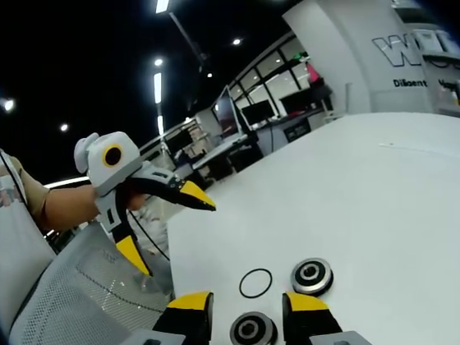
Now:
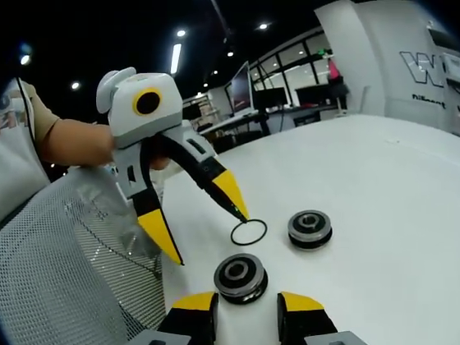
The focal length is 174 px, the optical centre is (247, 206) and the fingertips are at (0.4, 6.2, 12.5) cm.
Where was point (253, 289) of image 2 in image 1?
[264, 344]
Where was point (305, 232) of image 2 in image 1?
[307, 284]
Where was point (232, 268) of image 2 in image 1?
[244, 327]
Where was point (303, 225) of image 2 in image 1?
[305, 278]
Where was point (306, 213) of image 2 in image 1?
[306, 264]
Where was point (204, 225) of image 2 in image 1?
[213, 271]
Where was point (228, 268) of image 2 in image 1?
[241, 327]
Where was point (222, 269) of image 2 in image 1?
[236, 328]
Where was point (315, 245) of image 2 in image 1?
[317, 294]
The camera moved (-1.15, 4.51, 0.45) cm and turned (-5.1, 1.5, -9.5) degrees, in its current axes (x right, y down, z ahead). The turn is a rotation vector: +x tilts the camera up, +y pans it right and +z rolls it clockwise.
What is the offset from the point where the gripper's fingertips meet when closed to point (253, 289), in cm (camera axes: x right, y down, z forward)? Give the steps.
In image 1: (264, 344)
Lens distortion: too large to triangulate
Estimated depth ≈ 11.8 cm
Right of the camera ≈ 0.4 cm
Down from the camera ≈ 6.1 cm
Offset = (right, down, depth) - fingertips = (0.4, 6.1, 11.8) - (0.4, 6.2, 12.5) = (0.0, -0.1, -0.7) cm
Between the fingers? yes
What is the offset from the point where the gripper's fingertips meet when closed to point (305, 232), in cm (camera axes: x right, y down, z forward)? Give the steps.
In image 1: (307, 284)
Lens distortion: too large to triangulate
Estimated depth ≈ 14.8 cm
Right of the camera ≈ 5.1 cm
Down from the camera ≈ 2.2 cm
Offset = (right, down, depth) - fingertips = (5.1, 2.2, 14.8) - (0.4, 6.2, 12.5) = (4.7, -4.0, 2.3) cm
Between the fingers? no
